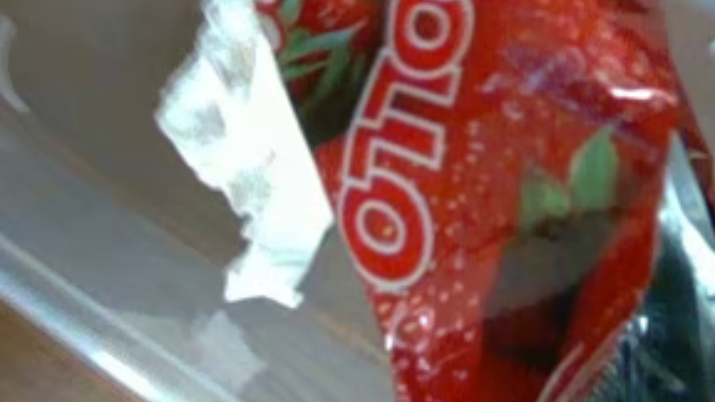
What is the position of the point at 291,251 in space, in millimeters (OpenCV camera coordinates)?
(-21, 16, 268)

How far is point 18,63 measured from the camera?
0.334 m

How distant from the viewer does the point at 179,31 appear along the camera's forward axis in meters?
0.314

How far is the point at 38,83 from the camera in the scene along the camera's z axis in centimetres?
33.1

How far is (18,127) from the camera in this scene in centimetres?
33.2

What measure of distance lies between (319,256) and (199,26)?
0.100m

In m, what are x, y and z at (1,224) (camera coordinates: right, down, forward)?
(-0.101, 0.007, 0.240)

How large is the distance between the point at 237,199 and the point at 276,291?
0.043 m

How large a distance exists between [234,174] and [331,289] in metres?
0.053

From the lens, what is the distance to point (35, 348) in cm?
32.3

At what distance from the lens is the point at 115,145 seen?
319 mm

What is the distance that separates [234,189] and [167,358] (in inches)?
3.35

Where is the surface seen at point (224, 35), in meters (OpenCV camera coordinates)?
(-0.044, -0.056, 0.278)

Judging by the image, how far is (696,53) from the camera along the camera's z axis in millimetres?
259

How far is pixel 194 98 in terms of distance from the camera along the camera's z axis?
0.925 ft

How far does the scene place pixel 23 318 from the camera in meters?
0.325
